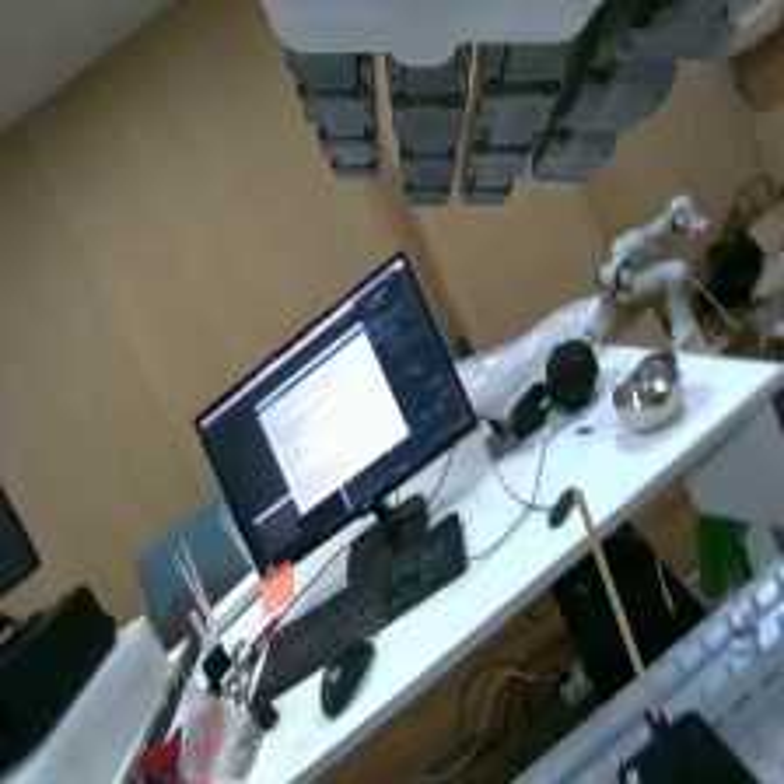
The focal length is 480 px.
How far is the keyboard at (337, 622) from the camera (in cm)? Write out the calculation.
Physical size ≈ 43.3 cm
Edge pixels: (259, 675), (460, 541)
Size in the image = √((460 − 259)² + (675 − 541)²) = 242 px
Depth = focal length × physical size ÷ size in the image = 480 × 43.3 ÷ 242 = 85.9 cm
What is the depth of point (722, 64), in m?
2.717
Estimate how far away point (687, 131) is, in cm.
274.3
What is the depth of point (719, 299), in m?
2.694
